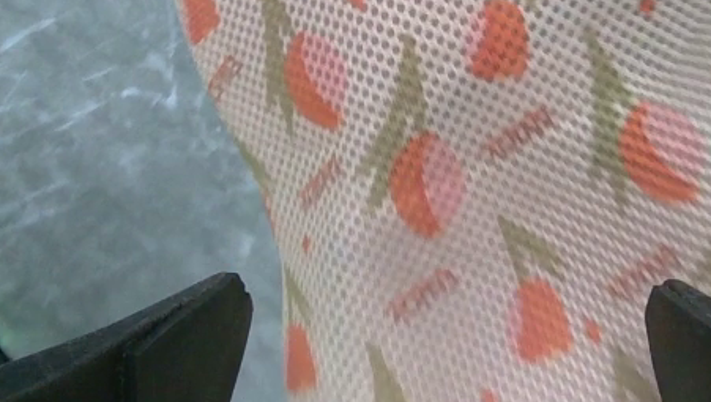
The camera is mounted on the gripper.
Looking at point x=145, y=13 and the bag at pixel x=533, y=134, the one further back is point x=145, y=13.
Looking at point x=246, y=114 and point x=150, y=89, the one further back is point x=150, y=89.
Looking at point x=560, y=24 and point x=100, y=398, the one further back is point x=560, y=24.
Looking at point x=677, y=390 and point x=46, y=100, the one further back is point x=46, y=100.
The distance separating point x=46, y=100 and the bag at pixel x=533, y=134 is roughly 0.205 metres.
